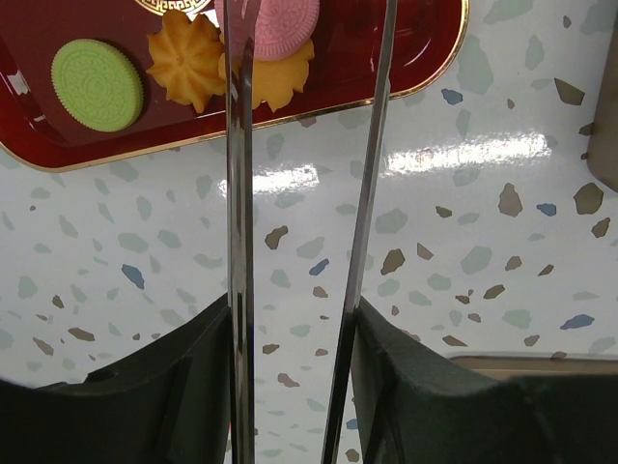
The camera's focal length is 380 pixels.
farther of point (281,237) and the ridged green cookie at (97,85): Point (281,237).
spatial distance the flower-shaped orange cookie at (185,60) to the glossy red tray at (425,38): 11.0 cm.
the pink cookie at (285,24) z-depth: 15.6 cm.
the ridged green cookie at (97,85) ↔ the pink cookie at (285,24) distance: 10.3 cm.
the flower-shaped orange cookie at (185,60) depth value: 17.3 cm.
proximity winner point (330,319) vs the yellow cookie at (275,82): The yellow cookie at (275,82).
